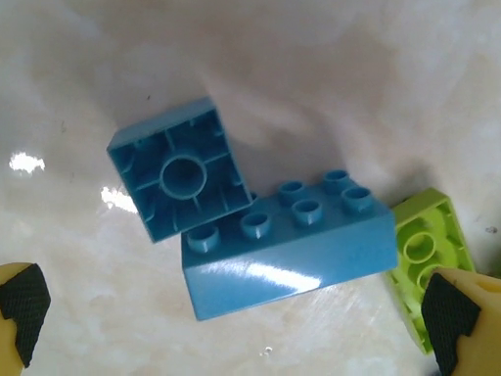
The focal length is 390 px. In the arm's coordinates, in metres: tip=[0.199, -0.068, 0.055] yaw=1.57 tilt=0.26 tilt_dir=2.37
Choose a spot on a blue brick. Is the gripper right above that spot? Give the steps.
Blue brick: pixel (302, 239)
Where the gripper would land: (223, 251)
Offset right in the picture ≈ 0.023 m
Offset up in the picture ≈ 0.003 m
Picture right, in the arm's axes = (cos(yaw), sin(yaw)) = (cos(1.57), sin(1.57)) = (0.001, 1.000)
Picture up, in the arm's axes = (-sin(yaw), cos(yaw)) = (-1.000, 0.001)
Move = offset right · picture right + offset up · picture up = 0.023 · (0.001, 1.000) + 0.003 · (-1.000, 0.001) = (-0.003, 0.023) m
Goal = tip + move = (0.199, -0.068) + (-0.003, 0.023) = (0.196, -0.045) m
Length of the move = √((-0.003)² + 0.023²) = 0.023 m
Lined up (within 0.02 m)? 0.023 ≥ 0.02, so no
